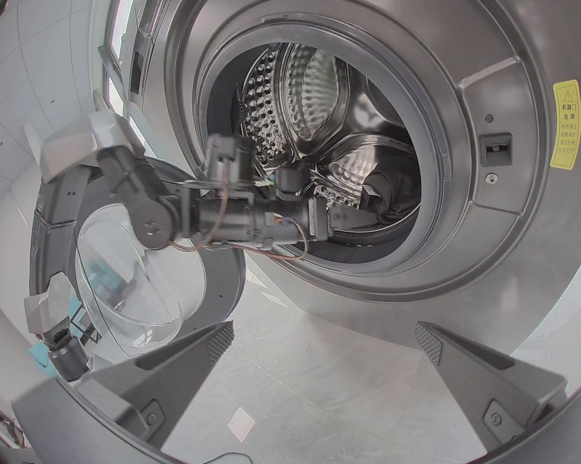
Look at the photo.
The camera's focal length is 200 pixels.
What's the range from the camera to the spot at column 199, row 203? ~20.3 centimeters
What distance is the spot at column 247, row 396 from the camera at? ~49.4 centimeters
Estimate how far the spot at column 247, row 396 lies from the spot at column 199, row 203 in the physical scene. ~60.6 centimeters
depth check: the spot at column 240, row 179 vs the spot at column 183, row 145, which is farther the spot at column 183, row 145
Tell me: the spot at column 444, row 188 or the spot at column 374, row 345, which is nearer the camera? the spot at column 444, row 188
Please give distance of the spot at column 240, row 179 from the spot at column 374, row 345. ~49.5 centimeters
What is the distance between the camera and the spot at column 330, row 146? ~47.6 centimeters
